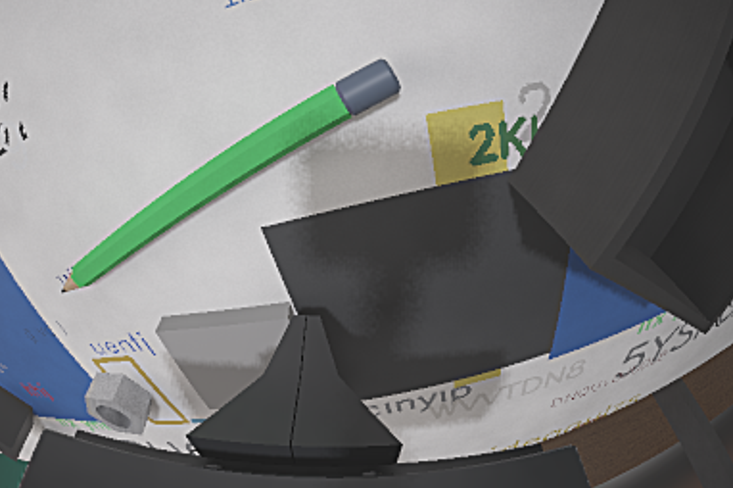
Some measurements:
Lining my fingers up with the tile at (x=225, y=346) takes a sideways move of 32 mm to the left.
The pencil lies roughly 60 mm from the fingertips.
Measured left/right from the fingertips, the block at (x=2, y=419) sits 227 mm to the left.
